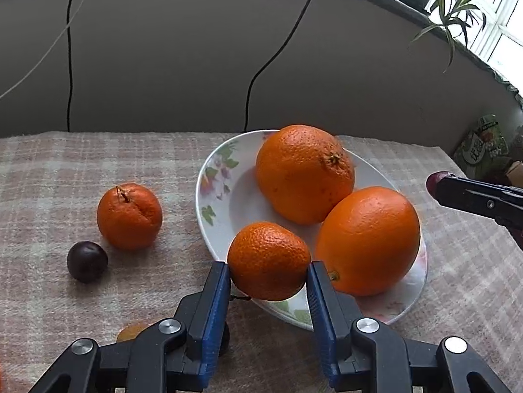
To make the tangerine @ (269,260)'s bounding box enclose the dark plum @ (87,261) as well, do you extend it on the right or left side?
Left
Pick the item nearer the photo's left edge: the tangerine @ (269,260) or the dark plum @ (87,261)?
The dark plum
If the gripper ignored the item closer to the image's top edge, which of the dark plum @ (87,261) or the oranges @ (304,173) would it pick?
The dark plum
